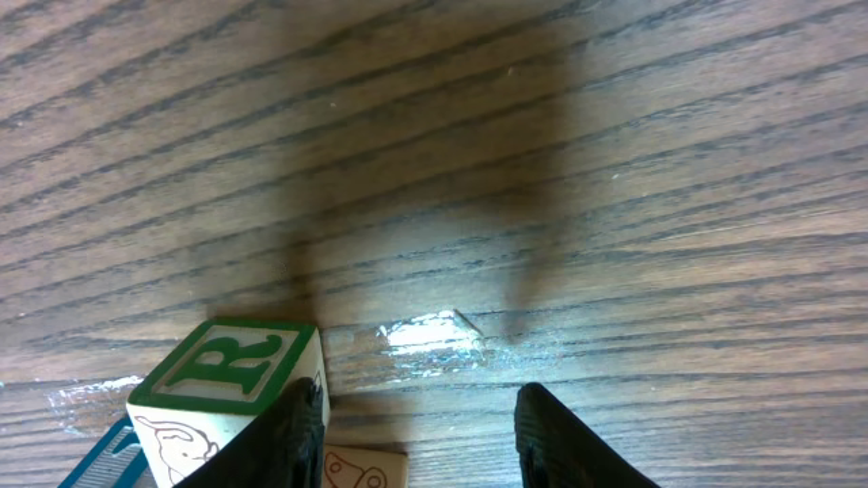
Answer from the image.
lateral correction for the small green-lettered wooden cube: left
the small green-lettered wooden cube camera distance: 4 inches
